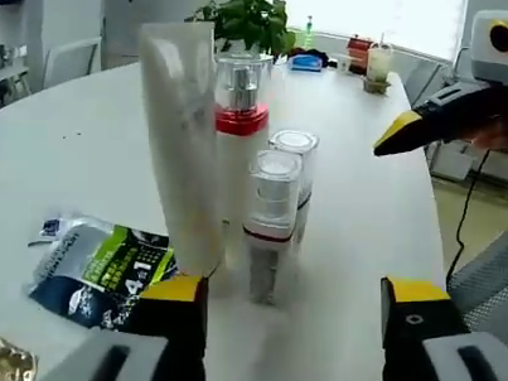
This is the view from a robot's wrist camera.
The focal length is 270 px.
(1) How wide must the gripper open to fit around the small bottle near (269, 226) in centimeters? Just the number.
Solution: 2.7
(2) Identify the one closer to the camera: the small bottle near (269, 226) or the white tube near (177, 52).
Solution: white tube
